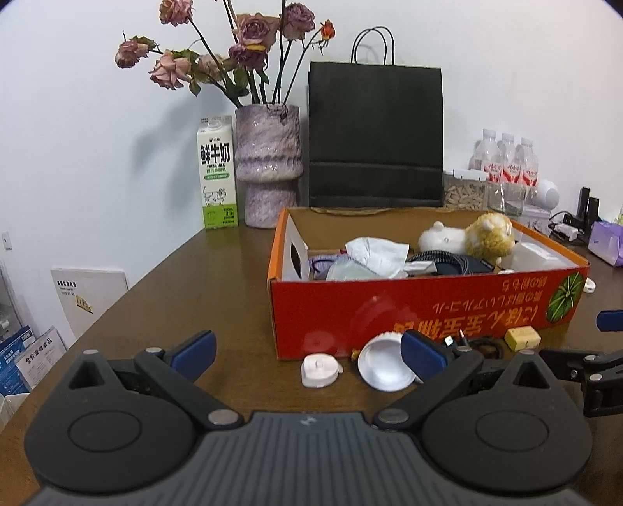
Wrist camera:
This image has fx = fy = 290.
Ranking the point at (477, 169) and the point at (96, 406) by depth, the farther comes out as the point at (477, 169).
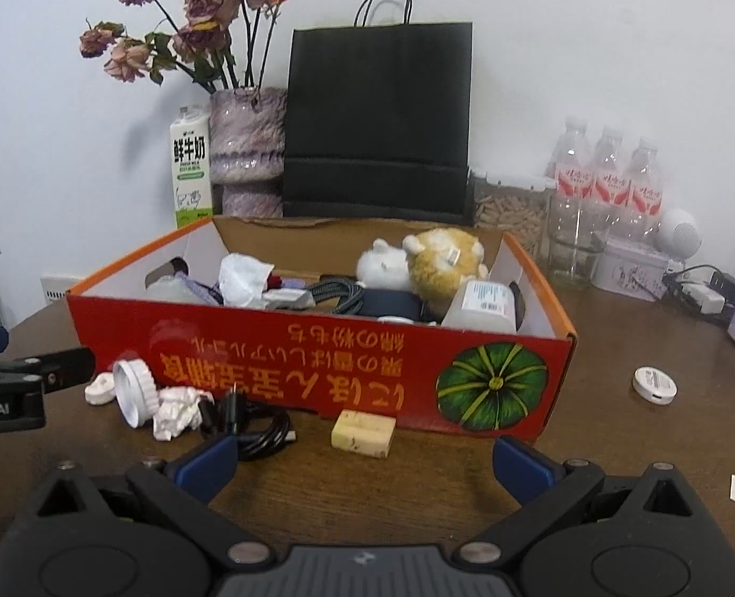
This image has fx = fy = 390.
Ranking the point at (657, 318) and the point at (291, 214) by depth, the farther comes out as the point at (291, 214).
